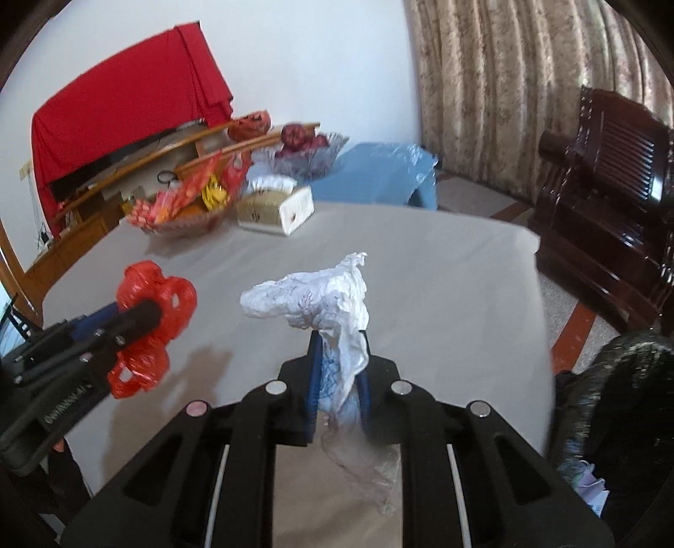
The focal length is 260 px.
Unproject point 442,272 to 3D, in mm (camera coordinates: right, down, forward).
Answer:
(124, -4, 291)

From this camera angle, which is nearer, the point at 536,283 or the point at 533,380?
the point at 533,380

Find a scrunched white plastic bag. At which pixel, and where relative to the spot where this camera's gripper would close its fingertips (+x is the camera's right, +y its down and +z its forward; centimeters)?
(312, 295), offset (-1.3, -2.8, -1.2)

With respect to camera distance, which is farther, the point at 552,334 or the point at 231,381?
the point at 552,334

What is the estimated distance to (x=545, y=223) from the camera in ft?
2.668

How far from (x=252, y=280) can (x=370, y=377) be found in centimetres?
27.5

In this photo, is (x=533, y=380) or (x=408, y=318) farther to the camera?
(x=408, y=318)

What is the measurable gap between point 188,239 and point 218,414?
0.500 meters

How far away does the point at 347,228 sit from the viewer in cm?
40.0

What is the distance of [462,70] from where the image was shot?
1324mm

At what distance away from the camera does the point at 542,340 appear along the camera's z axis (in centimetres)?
19.3

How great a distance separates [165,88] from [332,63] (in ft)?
3.950

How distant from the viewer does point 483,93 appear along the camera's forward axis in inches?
51.76

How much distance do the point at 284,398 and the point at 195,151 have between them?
4.589 ft

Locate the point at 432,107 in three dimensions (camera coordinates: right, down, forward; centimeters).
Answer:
(82.6, -148.9, 181.6)

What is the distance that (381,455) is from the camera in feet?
0.293

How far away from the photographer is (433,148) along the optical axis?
6.767 ft

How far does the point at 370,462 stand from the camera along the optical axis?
8.9 centimetres
